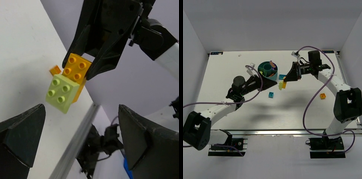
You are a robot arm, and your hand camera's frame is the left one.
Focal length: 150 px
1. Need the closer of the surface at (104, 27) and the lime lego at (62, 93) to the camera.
The lime lego at (62, 93) is nearer.
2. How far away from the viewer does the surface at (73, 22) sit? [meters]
Somewhere near 0.696 m.
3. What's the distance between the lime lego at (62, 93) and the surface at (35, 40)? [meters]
Around 0.414 m.
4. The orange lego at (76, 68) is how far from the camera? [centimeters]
It's roughly 19.5 cm from the lens.
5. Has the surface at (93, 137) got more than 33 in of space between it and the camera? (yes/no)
no
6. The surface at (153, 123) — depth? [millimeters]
Roughly 95 mm.
